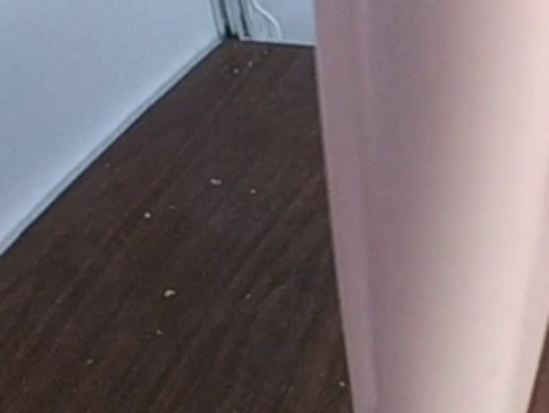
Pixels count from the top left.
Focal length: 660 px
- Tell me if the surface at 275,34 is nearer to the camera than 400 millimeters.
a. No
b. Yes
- a. No
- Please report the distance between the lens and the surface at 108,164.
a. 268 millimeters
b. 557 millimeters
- b. 557 millimeters
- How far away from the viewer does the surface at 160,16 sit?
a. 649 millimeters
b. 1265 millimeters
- a. 649 millimeters
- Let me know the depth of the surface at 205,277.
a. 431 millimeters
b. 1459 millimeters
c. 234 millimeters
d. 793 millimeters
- a. 431 millimeters
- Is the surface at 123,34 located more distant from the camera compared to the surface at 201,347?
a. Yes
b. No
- a. Yes
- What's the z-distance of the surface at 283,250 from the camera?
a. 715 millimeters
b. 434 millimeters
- b. 434 millimeters
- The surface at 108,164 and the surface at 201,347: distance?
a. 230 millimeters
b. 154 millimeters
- a. 230 millimeters
